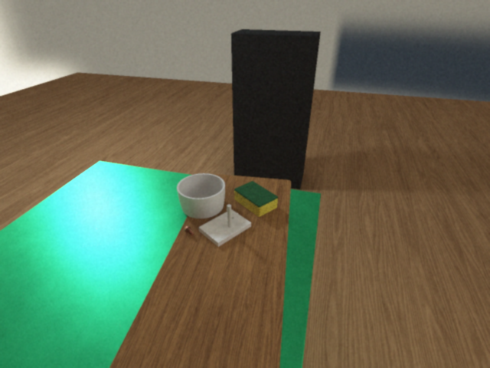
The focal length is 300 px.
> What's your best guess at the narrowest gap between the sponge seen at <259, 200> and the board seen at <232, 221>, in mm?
around 37 mm
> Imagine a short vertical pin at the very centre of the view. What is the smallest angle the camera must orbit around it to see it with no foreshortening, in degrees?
around 32°
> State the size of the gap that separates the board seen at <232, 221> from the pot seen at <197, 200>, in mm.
around 18 mm
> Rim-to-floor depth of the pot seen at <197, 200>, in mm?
around 60 mm
